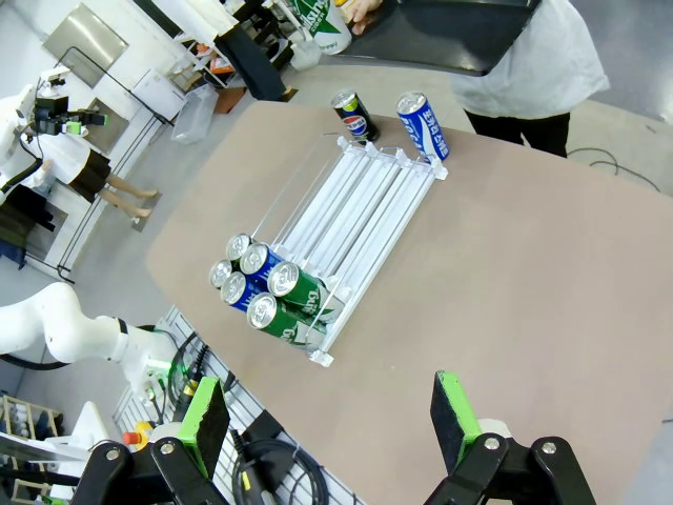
To fit around the green can at (x=298, y=288), the fingers should spread 1.9 in.
From where the picture was taken, the blue can at (x=258, y=260) is about 21.8 in away.
The green can at (x=298, y=288) is at a depth of 19.9 in.
